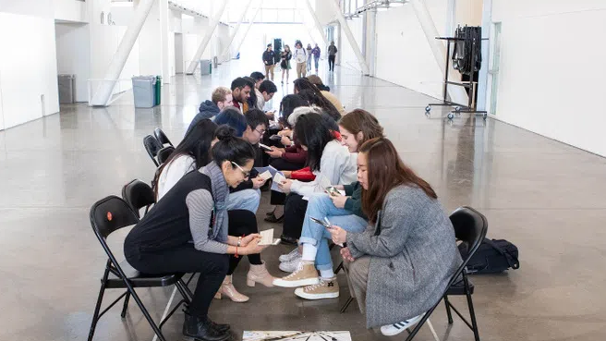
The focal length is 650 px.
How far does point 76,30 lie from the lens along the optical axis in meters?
18.7

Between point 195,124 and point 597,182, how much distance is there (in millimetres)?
5999

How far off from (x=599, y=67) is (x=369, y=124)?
23.2 feet

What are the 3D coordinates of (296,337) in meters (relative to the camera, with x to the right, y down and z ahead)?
(-0.04, 0.99, 3.85)

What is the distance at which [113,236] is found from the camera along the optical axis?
229 inches

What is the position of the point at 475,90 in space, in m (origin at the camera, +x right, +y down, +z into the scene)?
(4.19, -1.96, 15.99)

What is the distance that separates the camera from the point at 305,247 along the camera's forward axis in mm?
4479

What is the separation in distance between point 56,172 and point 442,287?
6.59 metres

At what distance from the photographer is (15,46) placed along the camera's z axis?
521 inches

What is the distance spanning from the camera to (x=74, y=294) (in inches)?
177

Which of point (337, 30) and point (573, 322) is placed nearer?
point (573, 322)

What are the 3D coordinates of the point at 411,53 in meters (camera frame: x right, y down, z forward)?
(3.83, -4.16, 23.12)

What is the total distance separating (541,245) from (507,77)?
9306 millimetres

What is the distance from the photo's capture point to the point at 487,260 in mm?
5025

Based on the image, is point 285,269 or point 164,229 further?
point 285,269

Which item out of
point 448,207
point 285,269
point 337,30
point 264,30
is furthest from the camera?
point 264,30

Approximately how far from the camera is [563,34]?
1150cm

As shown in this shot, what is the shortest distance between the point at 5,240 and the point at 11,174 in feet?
10.3

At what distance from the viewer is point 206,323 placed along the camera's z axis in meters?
3.79

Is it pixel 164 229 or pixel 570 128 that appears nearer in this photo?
pixel 164 229

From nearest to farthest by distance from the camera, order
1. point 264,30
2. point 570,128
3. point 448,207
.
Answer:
point 448,207, point 570,128, point 264,30

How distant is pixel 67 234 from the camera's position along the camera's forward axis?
5864mm

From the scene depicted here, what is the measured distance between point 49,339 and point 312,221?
1.82m
